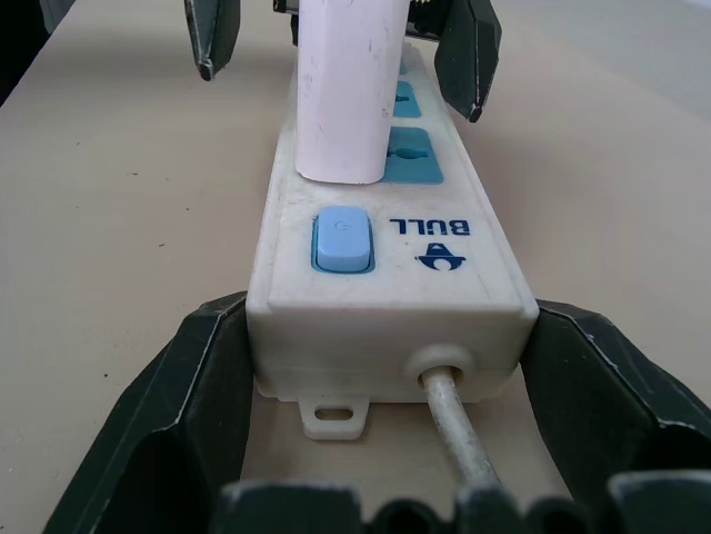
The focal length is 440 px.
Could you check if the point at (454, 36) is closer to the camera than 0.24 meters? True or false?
True.
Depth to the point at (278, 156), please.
About 11.4 centimeters.
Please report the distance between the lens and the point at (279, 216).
Roughly 9.7 centimeters from the viewpoint.
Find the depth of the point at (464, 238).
Around 9.4 centimeters.
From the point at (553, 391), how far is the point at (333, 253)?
Best guess: 4.8 centimeters.
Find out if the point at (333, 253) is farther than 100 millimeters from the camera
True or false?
False.
